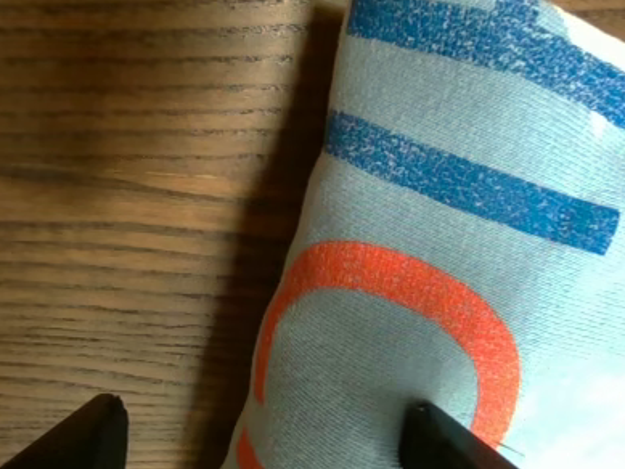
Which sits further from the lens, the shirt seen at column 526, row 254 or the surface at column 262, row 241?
the surface at column 262, row 241
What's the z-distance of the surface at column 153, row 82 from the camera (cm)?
11.2 cm
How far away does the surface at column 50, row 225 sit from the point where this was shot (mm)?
118 mm
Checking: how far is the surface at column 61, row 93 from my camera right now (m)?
0.108 m
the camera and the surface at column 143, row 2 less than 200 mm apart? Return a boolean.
true
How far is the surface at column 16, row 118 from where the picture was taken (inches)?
4.3 in
